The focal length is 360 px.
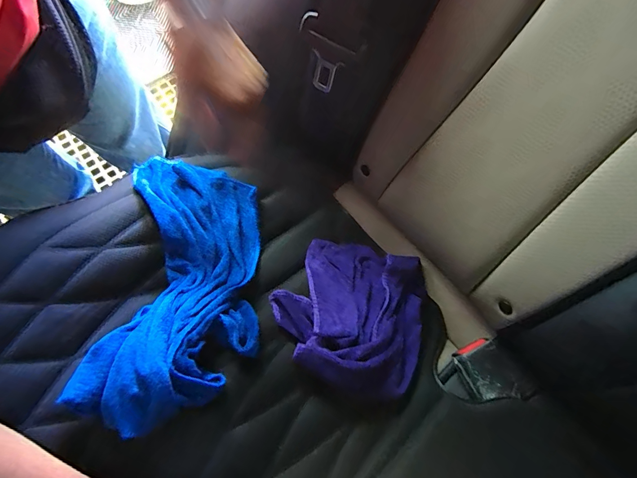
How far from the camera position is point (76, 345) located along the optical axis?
37.9 centimetres

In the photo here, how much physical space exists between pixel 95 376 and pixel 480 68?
510mm

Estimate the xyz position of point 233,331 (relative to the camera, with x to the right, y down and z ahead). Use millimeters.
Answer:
(-92, 100, 384)

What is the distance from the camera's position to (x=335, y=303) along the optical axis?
0.422m

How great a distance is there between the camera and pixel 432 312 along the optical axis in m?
0.475

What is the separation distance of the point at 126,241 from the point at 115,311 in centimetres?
8.1

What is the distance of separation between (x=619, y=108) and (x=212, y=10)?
335 mm

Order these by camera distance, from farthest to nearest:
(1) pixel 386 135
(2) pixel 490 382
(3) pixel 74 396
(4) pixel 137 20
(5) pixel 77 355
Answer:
(4) pixel 137 20 > (1) pixel 386 135 > (2) pixel 490 382 > (5) pixel 77 355 > (3) pixel 74 396

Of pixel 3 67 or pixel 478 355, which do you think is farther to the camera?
pixel 478 355

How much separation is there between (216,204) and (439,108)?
0.310 meters

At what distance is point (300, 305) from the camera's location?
0.425m

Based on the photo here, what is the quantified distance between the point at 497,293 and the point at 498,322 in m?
0.048

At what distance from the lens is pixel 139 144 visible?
718mm

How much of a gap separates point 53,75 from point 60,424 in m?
0.376

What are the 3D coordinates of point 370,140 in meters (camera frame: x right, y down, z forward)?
(0.075, -0.140, 0.508)

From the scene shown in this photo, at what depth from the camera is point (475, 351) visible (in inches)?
16.67

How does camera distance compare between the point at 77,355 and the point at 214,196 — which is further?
the point at 214,196

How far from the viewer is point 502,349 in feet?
1.444

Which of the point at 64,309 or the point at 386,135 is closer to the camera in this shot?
the point at 64,309

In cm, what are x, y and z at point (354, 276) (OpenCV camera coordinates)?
(4.5, 4.7, 45.3)

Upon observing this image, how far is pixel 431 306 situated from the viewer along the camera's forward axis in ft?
1.558

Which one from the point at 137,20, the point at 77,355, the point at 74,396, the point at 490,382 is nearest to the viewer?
the point at 74,396

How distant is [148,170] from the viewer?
466 millimetres
